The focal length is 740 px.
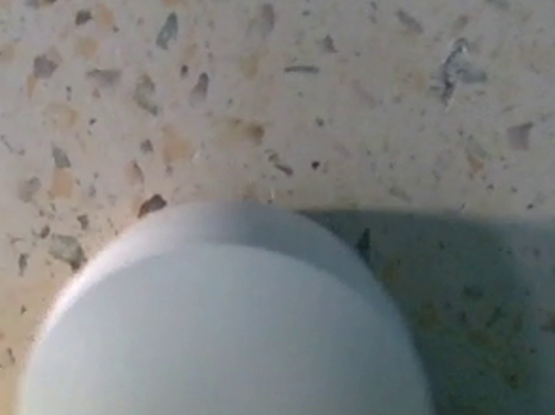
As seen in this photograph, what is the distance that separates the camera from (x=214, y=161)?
8.6cm

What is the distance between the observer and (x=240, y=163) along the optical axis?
0.284 ft

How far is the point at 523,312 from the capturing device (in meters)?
0.092

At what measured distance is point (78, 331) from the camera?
0.068m

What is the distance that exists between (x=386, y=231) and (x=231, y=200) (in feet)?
0.062

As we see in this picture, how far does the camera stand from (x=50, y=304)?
0.090 meters

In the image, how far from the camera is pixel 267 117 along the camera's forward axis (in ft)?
0.280

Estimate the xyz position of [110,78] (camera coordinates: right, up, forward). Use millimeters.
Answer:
(-19, 15, 83)

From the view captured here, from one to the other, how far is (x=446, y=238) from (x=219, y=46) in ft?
0.114

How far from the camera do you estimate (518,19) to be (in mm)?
83

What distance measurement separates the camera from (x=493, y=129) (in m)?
0.086

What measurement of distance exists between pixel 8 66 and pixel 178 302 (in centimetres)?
3.7

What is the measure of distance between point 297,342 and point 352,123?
0.098 feet

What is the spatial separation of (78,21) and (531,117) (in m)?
0.052

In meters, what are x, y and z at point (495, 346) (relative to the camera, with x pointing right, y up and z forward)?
(0.027, -0.017, 0.093)

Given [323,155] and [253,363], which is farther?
[323,155]

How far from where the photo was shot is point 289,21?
0.083m

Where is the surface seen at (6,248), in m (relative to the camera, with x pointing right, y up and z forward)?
(-0.033, -0.005, 0.088)

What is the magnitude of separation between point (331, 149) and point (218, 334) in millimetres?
30
